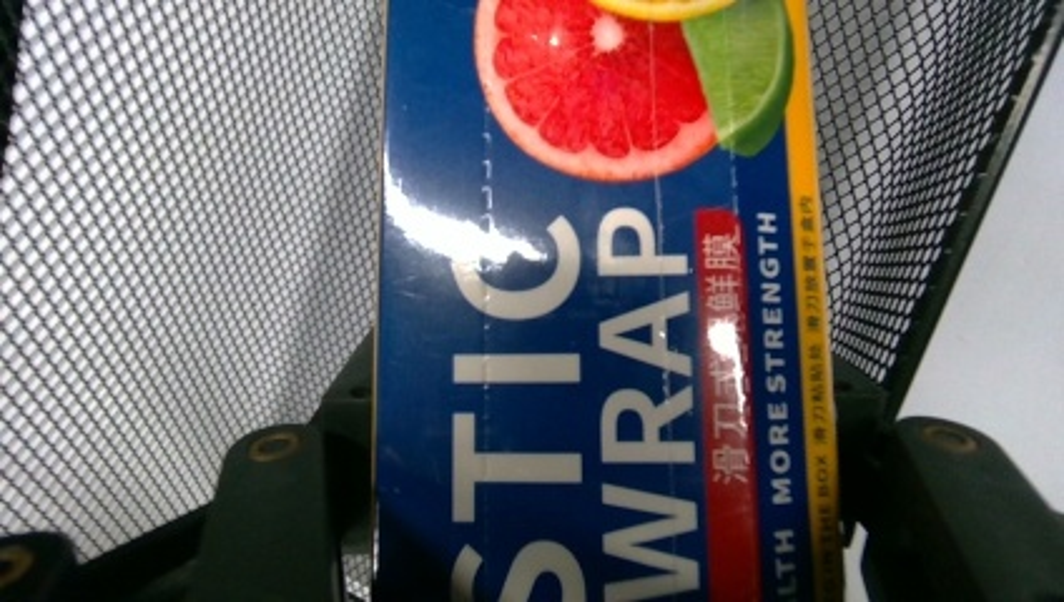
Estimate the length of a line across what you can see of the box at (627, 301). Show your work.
Actual size ≈ 5.8 cm
Endpoints: (380, 301), (826, 301)
Apparent size = 826 - 380 = 446 px
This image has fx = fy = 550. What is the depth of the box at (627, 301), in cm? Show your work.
Distance = focal length · actual size / apparent size = 550 · 5.8 / 446 = 7.2 cm
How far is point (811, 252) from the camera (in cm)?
7.0
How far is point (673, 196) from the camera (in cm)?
7.1
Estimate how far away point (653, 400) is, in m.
0.069
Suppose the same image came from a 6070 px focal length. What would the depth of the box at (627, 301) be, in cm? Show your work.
Distance = focal length · actual size / apparent size = 6070 · 5.8 / 446 = 78.9 cm
